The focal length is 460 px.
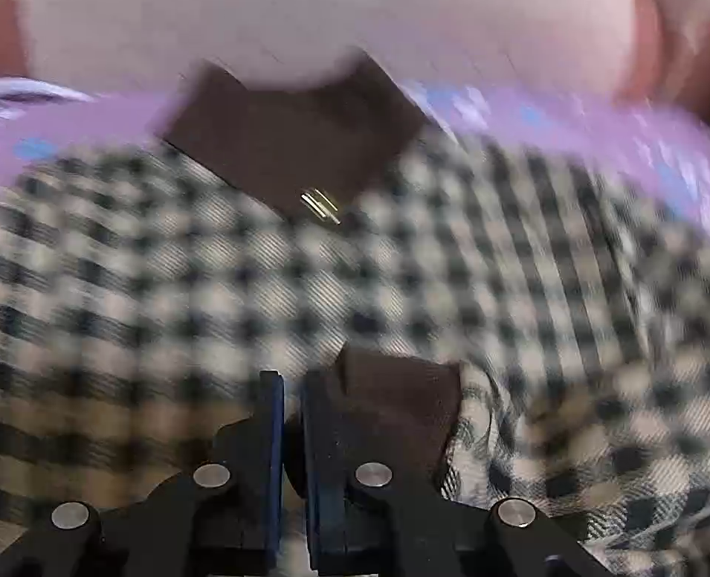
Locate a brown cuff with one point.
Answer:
[393,410]

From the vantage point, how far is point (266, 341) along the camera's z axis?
0.653ft

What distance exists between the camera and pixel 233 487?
75mm

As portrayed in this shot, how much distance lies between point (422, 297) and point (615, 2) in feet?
1.477

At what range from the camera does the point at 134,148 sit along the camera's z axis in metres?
0.236

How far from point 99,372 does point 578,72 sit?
20.54 inches

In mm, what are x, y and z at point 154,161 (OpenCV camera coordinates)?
(-112, -71, 233)

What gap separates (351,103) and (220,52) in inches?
5.22

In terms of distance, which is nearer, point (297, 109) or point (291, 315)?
point (291, 315)

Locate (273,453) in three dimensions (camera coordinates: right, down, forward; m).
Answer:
(-0.016, 0.033, 0.087)

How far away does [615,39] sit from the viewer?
16.16 inches

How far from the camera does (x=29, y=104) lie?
29.3cm

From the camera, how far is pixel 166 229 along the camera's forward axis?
0.719 feet

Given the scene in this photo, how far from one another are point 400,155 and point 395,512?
0.775ft

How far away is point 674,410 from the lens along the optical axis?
0.624ft

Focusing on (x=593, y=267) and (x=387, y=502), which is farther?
(x=593, y=267)

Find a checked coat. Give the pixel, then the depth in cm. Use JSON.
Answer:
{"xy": [118, 305], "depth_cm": 18.5}

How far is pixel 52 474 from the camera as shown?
0.140 metres

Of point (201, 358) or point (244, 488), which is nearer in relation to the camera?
point (244, 488)
